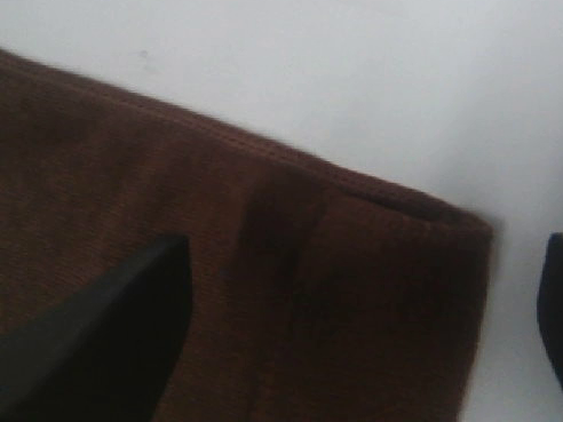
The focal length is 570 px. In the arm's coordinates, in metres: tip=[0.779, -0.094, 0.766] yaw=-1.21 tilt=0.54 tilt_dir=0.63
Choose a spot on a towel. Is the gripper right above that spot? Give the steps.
Towel: pixel (173, 217)
Where the gripper would land: (378, 267)
Offset right in the image ≈ -0.054 m
Offset up in the image ≈ 0.012 m
Image right, in the arm's axes = (cos(yaw), sin(yaw)) = (cos(-1.21), sin(-1.21)) = (0.353, -0.936)
Image up, in the arm's axes = (-sin(yaw), cos(yaw)) = (0.936, 0.353)
Move = offset right * image right + offset up * image up = -0.054 * (0.353, -0.936) + 0.012 * (0.936, 0.353) = (-0.008, 0.055) m
New position = tip + move = (0.779, -0.094) + (-0.008, 0.055) = (0.771, -0.039) m
Length of the move = sqrt((-0.008)^2 + 0.055^2) = 0.056 m
Lined up (within 0.02 m)? 0.056 >= 0.02, so no
